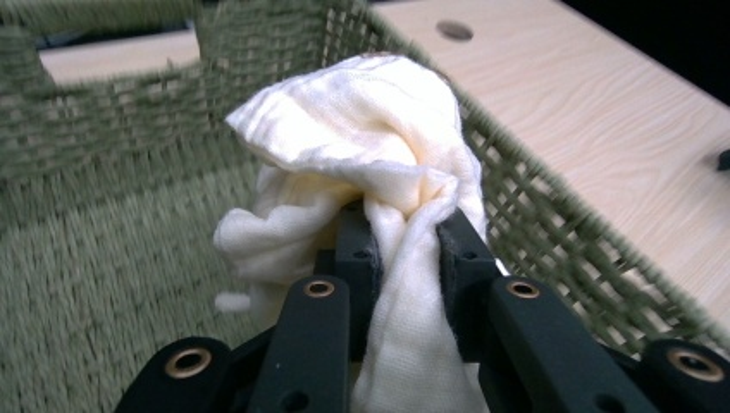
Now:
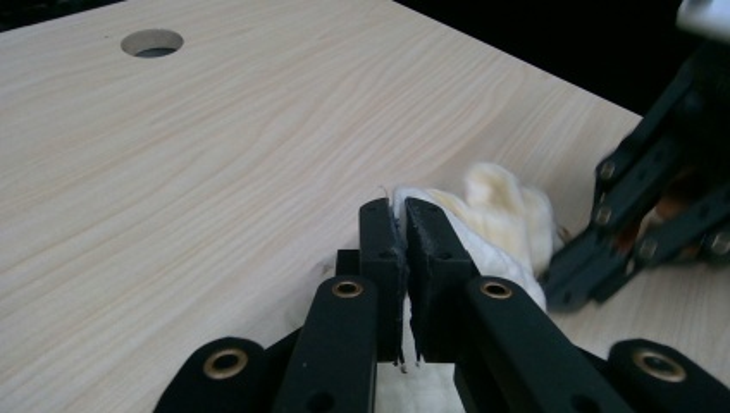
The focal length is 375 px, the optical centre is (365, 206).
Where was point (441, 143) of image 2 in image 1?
[654, 142]
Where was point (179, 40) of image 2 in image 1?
[471, 32]
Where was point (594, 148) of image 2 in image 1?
out of view
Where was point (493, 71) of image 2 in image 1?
[690, 103]
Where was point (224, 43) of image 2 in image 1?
[501, 40]
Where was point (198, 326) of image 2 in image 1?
hidden
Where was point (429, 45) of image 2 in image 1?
[640, 74]
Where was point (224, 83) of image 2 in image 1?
[508, 67]
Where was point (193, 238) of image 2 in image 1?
hidden
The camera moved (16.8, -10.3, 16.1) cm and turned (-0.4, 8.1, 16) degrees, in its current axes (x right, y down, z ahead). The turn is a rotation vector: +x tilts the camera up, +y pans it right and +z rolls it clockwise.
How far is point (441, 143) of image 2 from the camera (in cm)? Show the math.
In image 1: (654, 142)
Lens distortion: small
Corrected for the turn = (654, 142) rotated by (0.4, -8.1, -16) degrees = (553, 81)
Shift in x = 553 − 441 = 112 px
Pixels from centre = 553 − 365 = 188 px
Depth = (focal length × move right − pixels from centre × move ahead) / shift = (375 × 16.8 − 188 × 16.1) / 112 = (6300 − 3026.8) / 112 = 3273.2 / 112 = 29.2 cm
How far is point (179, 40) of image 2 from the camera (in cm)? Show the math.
In image 1: (471, 32)
Lens distortion: small
Corrected for the turn = (471, 32) rotated by (0.4, -8.1, -16) degrees = (366, 18)
Shift in x = 366 − 179 = 187 px
Pixels from centre = 366 − 365 = 1 px
Depth = (focal length × move right − pixels from centre × move ahead) / shift = (375 × 16.8 − 1 × 16.1) / 187 = (6300 − 16.1) / 187 = 6283.9 / 187 = 33.6 cm
